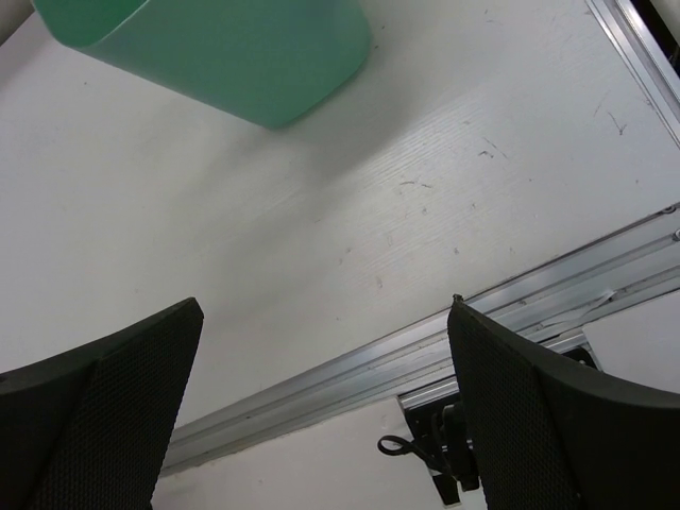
depth at the spot at pixel (574, 351): 16.1 inches
depth at the spot at pixel (372, 488): 18.9 inches
depth at the spot at pixel (265, 128): 20.6 inches
depth at the spot at pixel (304, 234): 20.0 inches
depth at the spot at pixel (655, 138): 14.9 inches
